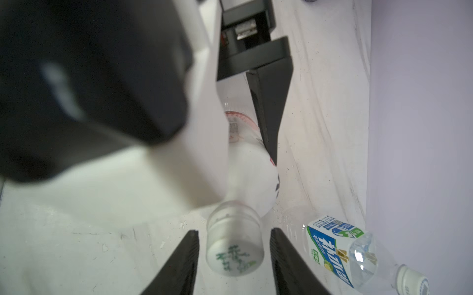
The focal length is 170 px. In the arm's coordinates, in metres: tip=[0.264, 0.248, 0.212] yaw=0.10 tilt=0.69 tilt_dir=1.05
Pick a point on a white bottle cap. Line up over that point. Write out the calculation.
White bottle cap: pixel (234, 252)
Going straight down, the gripper lands at: (234, 238)
Error right in the picture: about -0.007 m
Error up in the picture: about 0.000 m
Picture right, in the arm's axes = (cos(yaw), sin(yaw)) = (cos(0.10), sin(0.10)) = (0.995, 0.100)
Picture up, in the arm's axes = (-sin(yaw), cos(yaw)) = (-0.100, 0.995)
Move = error right * picture right + error up * picture up = -0.007 * (0.995, 0.100) + 0.000 * (-0.100, 0.995) = (-0.007, -0.001) m
Target = tip + move = (0.264, 0.248) + (-0.007, -0.001) = (0.257, 0.247) m
Length of the move = sqrt((-0.007)^2 + (-0.001)^2) = 0.007 m
Lined up before the move (within 0.02 m)? 0.007 < 0.02, so yes
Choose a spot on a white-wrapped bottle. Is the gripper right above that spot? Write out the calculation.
White-wrapped bottle: pixel (250, 164)
Going straight down, the gripper lands at: (234, 238)
Error right in the picture: about 0.015 m
Error up in the picture: about 0.040 m
Picture right, in the arm's axes = (cos(yaw), sin(yaw)) = (cos(0.10), sin(0.10)) = (0.995, 0.100)
Picture up, in the arm's axes = (-sin(yaw), cos(yaw)) = (-0.100, 0.995)
Move = error right * picture right + error up * picture up = 0.015 * (0.995, 0.100) + 0.040 * (-0.100, 0.995) = (0.011, 0.041) m
Target = tip + move = (0.264, 0.248) + (0.011, 0.041) = (0.275, 0.289) m
Length of the move = sqrt(0.011^2 + 0.041^2) = 0.042 m
Lined up (within 0.02 m)? 0.042 >= 0.02, so no
